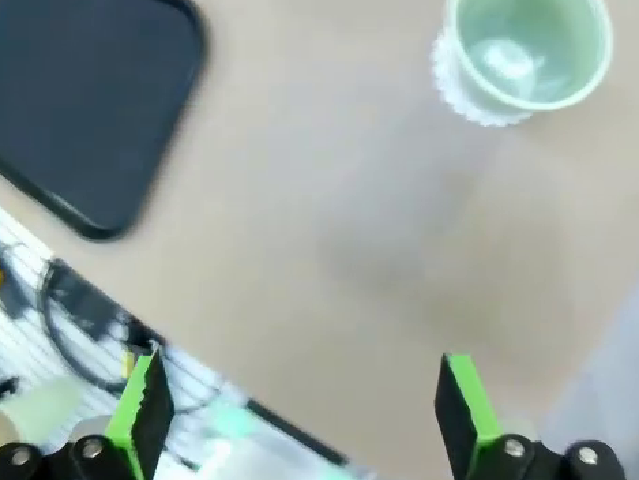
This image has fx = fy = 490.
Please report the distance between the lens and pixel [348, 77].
15.8 inches
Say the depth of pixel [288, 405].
18.4 inches
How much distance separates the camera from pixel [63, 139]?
18.8 inches
